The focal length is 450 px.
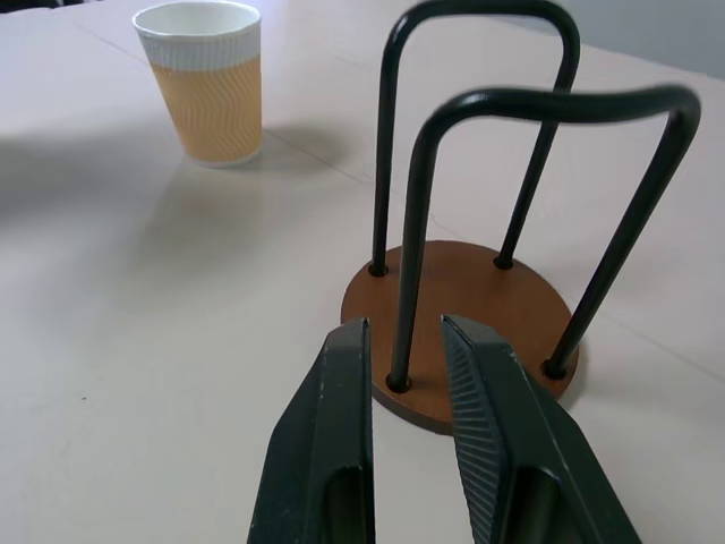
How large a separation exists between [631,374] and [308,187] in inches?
8.47

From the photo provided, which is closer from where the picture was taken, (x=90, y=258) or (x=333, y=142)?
(x=90, y=258)

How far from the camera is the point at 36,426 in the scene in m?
0.175

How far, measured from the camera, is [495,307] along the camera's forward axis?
0.216 m

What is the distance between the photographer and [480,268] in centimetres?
23.6

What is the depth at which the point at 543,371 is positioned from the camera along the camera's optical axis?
191 millimetres

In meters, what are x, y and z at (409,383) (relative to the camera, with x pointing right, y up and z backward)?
(0.022, -0.046, -0.183)

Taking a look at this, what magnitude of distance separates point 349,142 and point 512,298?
0.628 feet

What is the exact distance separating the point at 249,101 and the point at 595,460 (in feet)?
0.959

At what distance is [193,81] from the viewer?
0.886ft

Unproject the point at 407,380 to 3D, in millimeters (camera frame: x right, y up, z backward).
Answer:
(20, -43, -177)

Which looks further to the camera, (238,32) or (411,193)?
(238,32)

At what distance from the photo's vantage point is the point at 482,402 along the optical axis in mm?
68

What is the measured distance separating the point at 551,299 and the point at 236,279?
0.161 m

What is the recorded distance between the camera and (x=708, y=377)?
20.1 cm

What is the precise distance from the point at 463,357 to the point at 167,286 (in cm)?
19.2

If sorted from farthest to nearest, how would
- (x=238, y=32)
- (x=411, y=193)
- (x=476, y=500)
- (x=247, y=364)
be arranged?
(x=238, y=32), (x=247, y=364), (x=411, y=193), (x=476, y=500)

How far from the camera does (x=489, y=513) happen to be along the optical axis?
0.214 ft

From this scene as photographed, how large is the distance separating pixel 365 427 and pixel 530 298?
18.0cm

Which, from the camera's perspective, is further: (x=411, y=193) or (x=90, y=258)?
(x=90, y=258)

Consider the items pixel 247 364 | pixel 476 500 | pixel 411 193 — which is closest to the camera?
pixel 476 500

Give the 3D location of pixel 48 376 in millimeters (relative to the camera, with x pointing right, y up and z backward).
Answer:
(-133, -46, -190)

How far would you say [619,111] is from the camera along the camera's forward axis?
96mm
